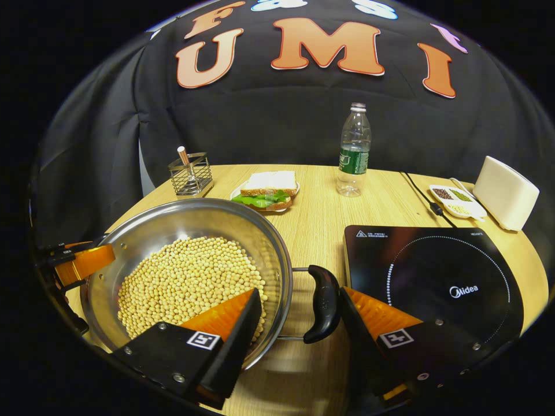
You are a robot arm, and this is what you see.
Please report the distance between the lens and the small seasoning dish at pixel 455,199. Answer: about 0.298 meters
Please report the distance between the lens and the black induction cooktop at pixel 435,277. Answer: about 0.125 meters
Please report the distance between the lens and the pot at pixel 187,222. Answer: about 0.251 meters
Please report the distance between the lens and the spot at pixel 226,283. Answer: about 0.185 meters
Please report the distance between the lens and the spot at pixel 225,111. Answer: about 0.522 meters
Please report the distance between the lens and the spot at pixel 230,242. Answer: about 0.237 meters
